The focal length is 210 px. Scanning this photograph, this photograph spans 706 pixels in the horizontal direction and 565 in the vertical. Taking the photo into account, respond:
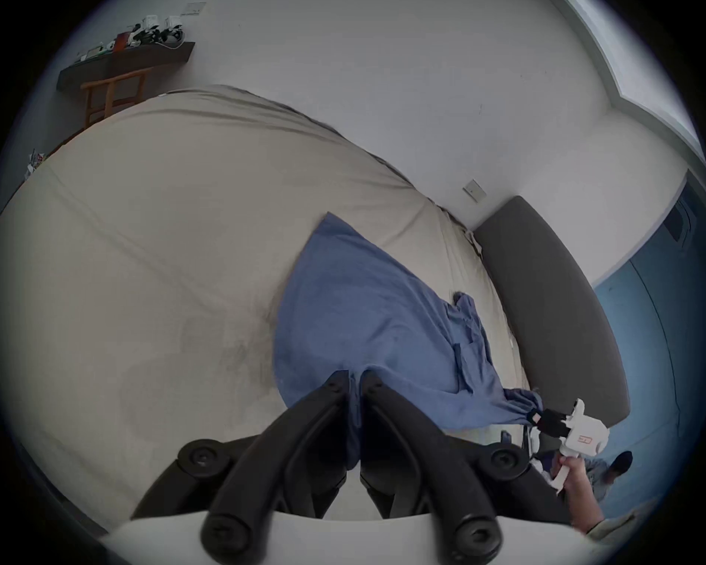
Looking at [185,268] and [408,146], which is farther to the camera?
[408,146]

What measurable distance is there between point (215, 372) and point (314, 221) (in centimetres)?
35.0

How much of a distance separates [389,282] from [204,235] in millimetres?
378

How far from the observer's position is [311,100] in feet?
2.695

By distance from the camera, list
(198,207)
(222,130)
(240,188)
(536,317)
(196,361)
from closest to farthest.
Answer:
1. (196,361)
2. (198,207)
3. (240,188)
4. (222,130)
5. (536,317)

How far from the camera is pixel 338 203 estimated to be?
21.30 inches

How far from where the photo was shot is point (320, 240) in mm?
413

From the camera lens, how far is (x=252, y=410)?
199mm

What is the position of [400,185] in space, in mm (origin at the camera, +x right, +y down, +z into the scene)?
(246, -509, 1012)

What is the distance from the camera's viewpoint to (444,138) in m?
0.944

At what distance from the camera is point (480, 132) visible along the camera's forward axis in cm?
86.6

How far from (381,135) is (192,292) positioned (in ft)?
3.844

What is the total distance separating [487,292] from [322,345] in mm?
959

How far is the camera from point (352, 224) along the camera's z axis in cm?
52.5

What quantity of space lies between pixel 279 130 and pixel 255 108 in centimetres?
23.3

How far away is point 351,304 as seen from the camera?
1.191 ft

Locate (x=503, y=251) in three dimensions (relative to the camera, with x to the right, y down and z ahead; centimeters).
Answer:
(94.8, -19.5, 110.2)

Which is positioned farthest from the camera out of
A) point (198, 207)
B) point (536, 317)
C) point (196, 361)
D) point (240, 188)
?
point (536, 317)

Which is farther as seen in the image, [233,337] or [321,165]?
[321,165]

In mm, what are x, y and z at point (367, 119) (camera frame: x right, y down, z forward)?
(77, -870, 907)

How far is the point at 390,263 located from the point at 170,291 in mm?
439

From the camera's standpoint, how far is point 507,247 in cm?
108.2

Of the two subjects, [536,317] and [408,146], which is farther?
[408,146]
